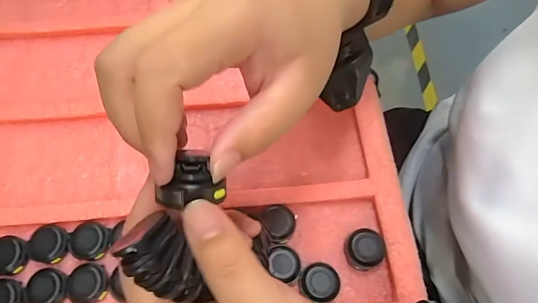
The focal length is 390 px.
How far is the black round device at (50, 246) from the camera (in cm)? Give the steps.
Opposite edges: (28, 243), (68, 243)
True size: about 3.2 cm
Apparent size = 68 - 28 = 40 px
Distance = focal length * true size / apparent size = 390 * 3.2 / 40 = 31.2 cm
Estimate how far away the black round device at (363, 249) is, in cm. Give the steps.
Opposite edges: (365, 228), (365, 270)
True size: about 3.3 cm
Apparent size = 270 - 228 = 42 px
Distance = focal length * true size / apparent size = 390 * 3.3 / 42 = 30.6 cm
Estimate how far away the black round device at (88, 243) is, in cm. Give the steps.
Opposite edges: (70, 239), (110, 239)
True size: about 3.2 cm
Apparent size = 110 - 70 = 40 px
Distance = focal length * true size / apparent size = 390 * 3.2 / 40 = 31.2 cm
